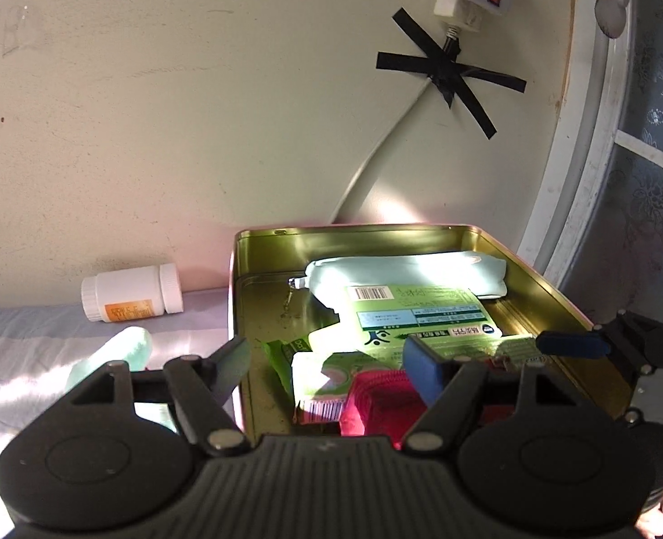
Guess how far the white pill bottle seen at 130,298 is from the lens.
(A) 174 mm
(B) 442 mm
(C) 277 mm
(C) 277 mm
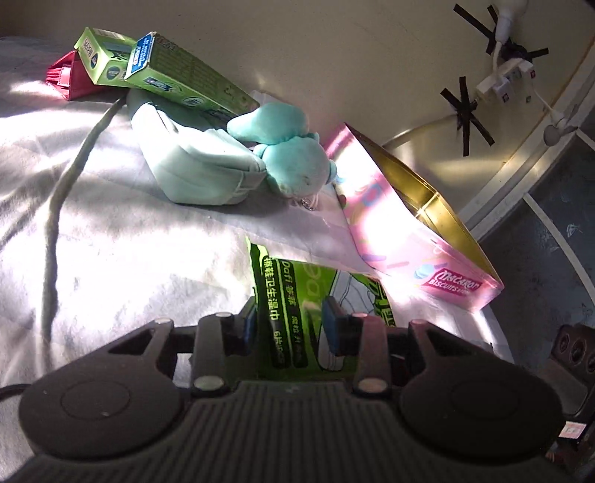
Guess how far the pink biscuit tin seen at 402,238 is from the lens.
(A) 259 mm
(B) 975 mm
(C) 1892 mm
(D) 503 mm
(A) 259 mm
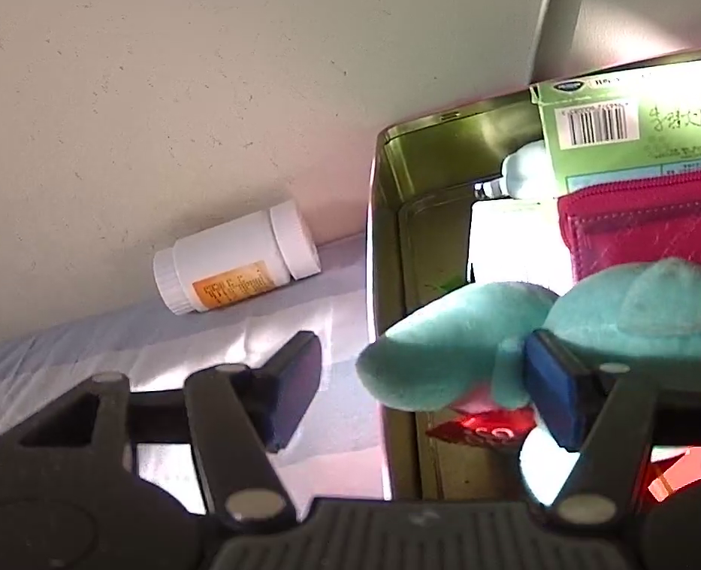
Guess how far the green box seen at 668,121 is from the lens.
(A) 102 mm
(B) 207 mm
(B) 207 mm
